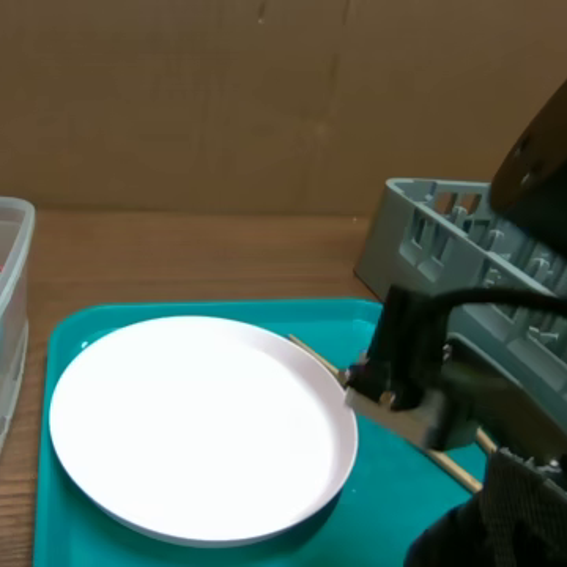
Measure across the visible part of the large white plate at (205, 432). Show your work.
True size ~ 18.3 cm
Edge pixels: (51, 431), (356, 431)
Size in the image = 356 - 51 = 305 px
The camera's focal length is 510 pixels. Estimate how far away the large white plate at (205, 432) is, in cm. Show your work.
Depth = focal length * true size / size in the image = 510 * 18.3 / 305 = 30.6 cm
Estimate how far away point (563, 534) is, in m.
0.073
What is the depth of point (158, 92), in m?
0.554
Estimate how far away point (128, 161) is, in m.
0.586
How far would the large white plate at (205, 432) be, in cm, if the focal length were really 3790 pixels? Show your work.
Depth = focal length * true size / size in the image = 3790 * 18.3 / 305 = 227.4 cm
